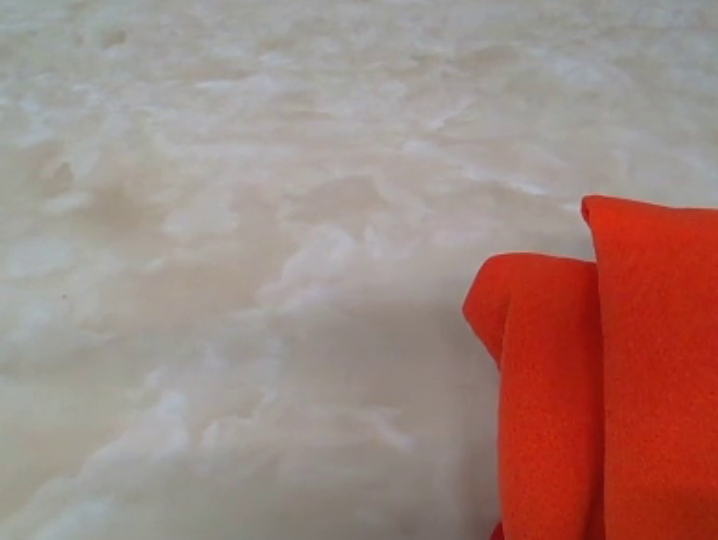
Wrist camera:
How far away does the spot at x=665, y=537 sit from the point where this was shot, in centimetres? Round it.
13 cm
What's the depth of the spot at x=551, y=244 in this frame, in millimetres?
253 mm
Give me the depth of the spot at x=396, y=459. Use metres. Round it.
0.19 m
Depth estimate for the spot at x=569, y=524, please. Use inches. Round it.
5 in
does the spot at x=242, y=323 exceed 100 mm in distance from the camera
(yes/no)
Yes
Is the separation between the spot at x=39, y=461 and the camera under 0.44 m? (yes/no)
Yes
